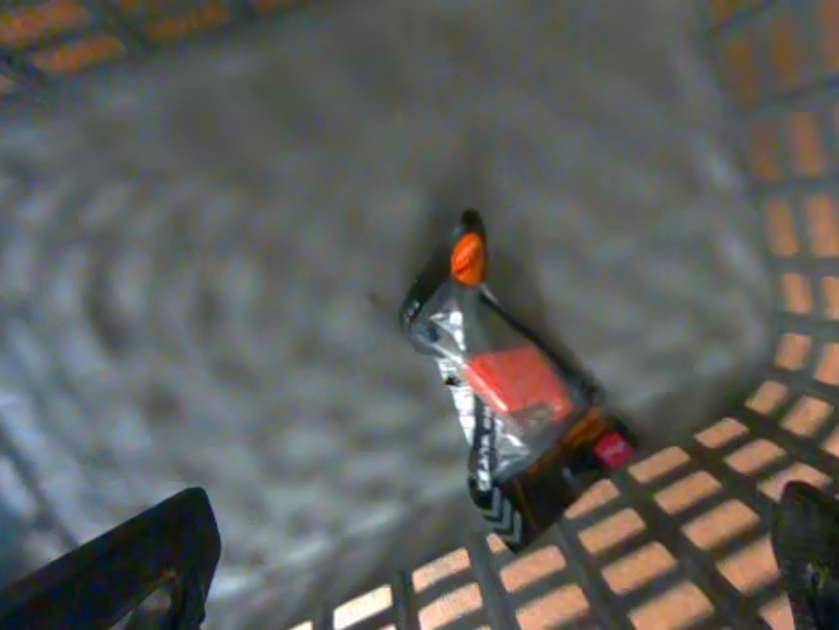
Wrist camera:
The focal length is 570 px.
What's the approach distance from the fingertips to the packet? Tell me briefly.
About 131 millimeters along the axis.
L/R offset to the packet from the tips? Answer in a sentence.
It comes to 3 millimeters right.
